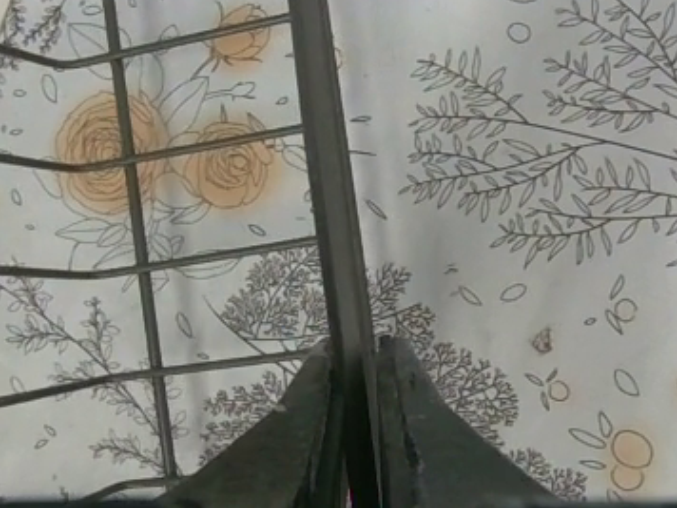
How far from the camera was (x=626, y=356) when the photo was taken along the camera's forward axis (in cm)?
21.9

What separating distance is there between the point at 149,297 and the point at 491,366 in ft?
0.351

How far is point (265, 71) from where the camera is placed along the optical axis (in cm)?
24.9

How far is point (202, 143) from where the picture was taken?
0.827 ft

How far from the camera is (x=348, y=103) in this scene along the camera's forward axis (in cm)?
24.2

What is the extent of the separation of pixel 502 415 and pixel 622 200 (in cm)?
6.8

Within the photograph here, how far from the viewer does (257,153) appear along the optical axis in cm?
24.9

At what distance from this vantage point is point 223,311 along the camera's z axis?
0.824 ft

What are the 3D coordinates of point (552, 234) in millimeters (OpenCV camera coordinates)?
(59, -5, 225)

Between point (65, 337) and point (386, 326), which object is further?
point (65, 337)

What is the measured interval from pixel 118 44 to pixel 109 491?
14.0cm

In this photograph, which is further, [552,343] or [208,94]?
[208,94]

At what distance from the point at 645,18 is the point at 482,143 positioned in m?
0.055

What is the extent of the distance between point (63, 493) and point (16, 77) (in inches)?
5.34

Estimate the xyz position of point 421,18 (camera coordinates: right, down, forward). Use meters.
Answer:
(0.024, -0.068, 0.237)

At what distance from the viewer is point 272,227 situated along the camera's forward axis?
247 millimetres

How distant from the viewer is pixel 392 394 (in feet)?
0.362

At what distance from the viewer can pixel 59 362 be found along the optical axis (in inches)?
10.46

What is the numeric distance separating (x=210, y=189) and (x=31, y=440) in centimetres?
10.1

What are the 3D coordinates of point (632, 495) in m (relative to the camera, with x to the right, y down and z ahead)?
(0.080, 0.065, 0.218)

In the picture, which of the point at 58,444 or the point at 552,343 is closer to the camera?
the point at 552,343
